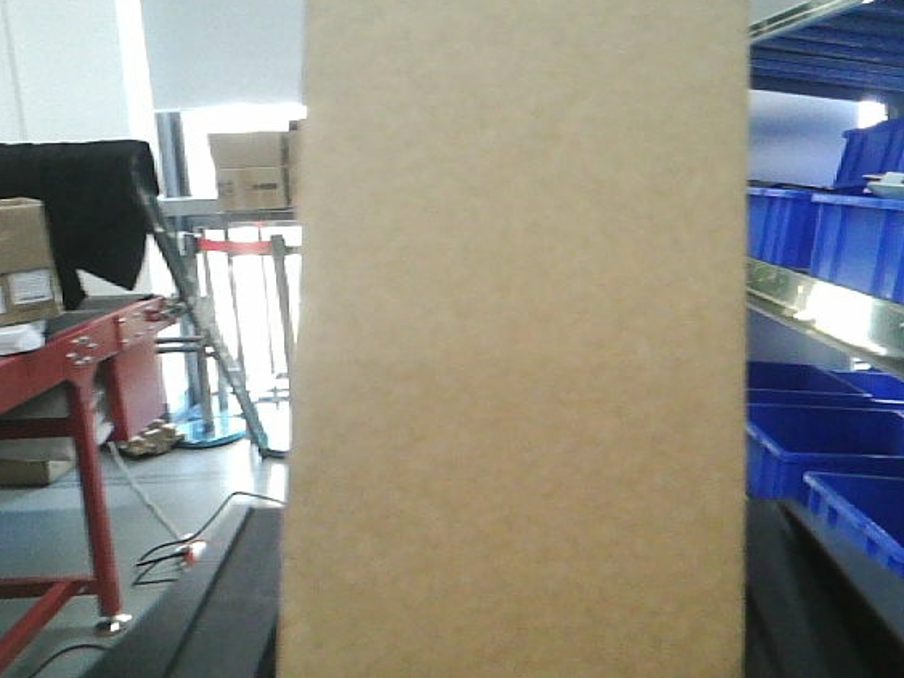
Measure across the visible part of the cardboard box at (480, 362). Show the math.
Actual span ≈ 4.5 cm
Edge pixels: (297, 361), (744, 364)
Span in pixels = √((744 - 297)² + (364 - 361)²) = 447 px
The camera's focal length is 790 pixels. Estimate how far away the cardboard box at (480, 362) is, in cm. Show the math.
Depth = focal length · actual span / span in pixels = 790 · 4.5 / 447 = 8.0 cm
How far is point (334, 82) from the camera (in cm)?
8.0
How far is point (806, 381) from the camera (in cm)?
245.5
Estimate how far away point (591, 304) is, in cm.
8.0
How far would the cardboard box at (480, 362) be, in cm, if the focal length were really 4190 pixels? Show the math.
Depth = focal length · actual span / span in pixels = 4190 · 4.5 / 447 = 42.2 cm
